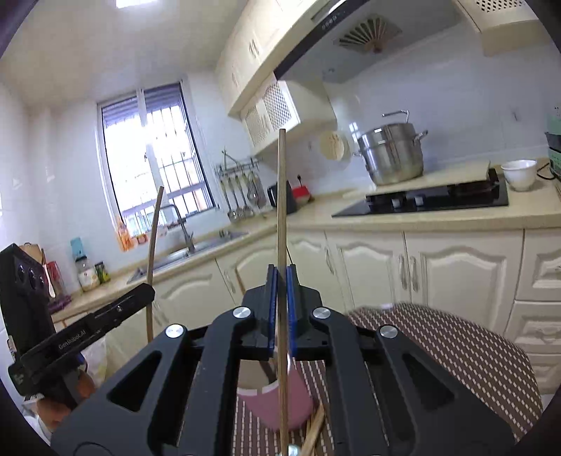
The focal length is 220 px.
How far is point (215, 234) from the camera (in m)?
1.615
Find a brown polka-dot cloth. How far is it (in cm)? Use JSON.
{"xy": [439, 334], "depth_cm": 23.7}
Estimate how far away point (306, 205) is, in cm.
160.7
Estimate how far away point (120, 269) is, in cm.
123.1
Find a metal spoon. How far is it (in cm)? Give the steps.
Pixel: (248, 211)
Opposite edges: (235, 174), (250, 216)
Size in the image = √((250 − 235)² + (216 − 174)²) = 45 px
True size ≈ 36.7 cm
Distance = focal length × true size ÷ size in the image = 220 × 36.7 ÷ 45 = 179.4 cm
